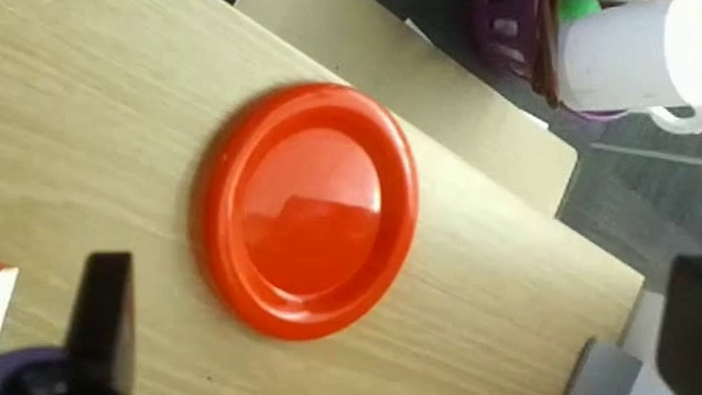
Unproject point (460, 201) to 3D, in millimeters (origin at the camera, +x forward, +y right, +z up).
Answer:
(584, 63, -2)

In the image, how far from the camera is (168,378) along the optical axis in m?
0.48

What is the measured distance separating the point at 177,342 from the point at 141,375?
0.079 ft

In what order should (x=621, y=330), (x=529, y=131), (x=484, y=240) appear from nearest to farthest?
(x=484, y=240)
(x=621, y=330)
(x=529, y=131)

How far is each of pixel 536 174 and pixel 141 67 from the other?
46.5 cm

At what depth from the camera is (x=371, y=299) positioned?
539mm

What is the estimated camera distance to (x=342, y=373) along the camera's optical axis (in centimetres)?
55.5

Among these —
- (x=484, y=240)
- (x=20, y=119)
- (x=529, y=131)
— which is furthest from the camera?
(x=529, y=131)

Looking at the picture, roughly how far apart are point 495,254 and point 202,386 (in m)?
0.21

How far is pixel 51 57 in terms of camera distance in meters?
0.41

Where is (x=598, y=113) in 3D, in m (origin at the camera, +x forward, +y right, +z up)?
(0.723, 0.174, 0.060)

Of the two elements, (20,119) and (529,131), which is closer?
(20,119)

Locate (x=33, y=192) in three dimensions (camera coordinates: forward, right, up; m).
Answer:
(0.423, -0.142, 0.002)

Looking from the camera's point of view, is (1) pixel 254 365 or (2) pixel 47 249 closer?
(2) pixel 47 249

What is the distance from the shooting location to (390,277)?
54.2 centimetres

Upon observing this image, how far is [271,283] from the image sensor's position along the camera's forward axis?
20.01 inches

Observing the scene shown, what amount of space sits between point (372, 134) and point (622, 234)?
1.59 m

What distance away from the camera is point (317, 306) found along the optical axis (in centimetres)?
52.4

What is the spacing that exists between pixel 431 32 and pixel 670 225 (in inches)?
58.97

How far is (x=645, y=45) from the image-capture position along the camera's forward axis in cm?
65.0

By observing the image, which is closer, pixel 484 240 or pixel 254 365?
pixel 254 365

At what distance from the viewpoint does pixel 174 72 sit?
0.46m

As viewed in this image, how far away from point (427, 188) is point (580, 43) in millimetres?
189
